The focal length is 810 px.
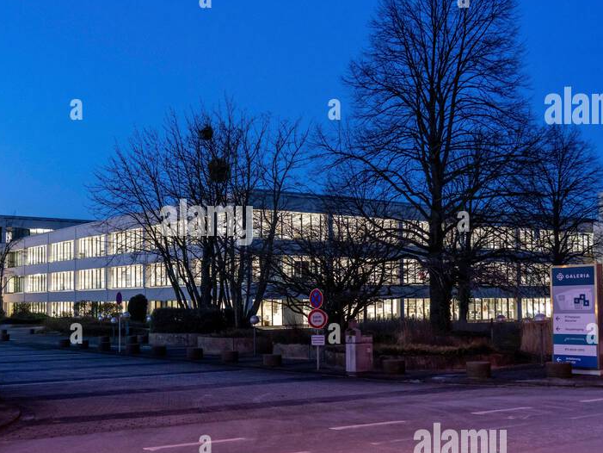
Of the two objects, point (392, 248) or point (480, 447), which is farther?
point (392, 248)

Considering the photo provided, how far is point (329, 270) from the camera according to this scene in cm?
3375

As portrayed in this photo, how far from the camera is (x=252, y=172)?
42.3 metres

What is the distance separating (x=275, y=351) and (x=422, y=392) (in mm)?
13206

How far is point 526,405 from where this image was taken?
1842 centimetres

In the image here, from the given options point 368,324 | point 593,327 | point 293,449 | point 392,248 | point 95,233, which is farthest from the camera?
point 95,233

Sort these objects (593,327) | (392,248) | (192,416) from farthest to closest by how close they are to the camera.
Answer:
(392,248)
(593,327)
(192,416)

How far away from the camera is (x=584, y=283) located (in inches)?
1015

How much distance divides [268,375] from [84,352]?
1611 centimetres

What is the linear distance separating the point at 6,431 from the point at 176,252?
100 ft

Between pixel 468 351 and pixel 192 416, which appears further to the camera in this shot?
pixel 468 351

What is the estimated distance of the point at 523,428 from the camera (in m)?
14.4

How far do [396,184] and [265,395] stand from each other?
52.7 ft

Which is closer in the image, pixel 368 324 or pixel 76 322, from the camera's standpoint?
pixel 368 324

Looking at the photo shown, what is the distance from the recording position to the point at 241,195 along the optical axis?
41944 mm

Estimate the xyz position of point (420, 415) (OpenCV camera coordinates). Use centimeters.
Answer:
(233, 375, 1630)

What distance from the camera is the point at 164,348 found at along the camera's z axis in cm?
3702

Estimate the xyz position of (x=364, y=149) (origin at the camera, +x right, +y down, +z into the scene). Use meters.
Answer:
(2.58, -3.21, 34.69)

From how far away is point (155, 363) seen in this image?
105 ft

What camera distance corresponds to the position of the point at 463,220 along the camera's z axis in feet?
108

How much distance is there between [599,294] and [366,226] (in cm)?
1087

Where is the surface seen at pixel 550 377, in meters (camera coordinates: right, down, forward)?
(7.48, 4.60, 25.45)

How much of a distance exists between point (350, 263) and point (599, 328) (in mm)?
10978
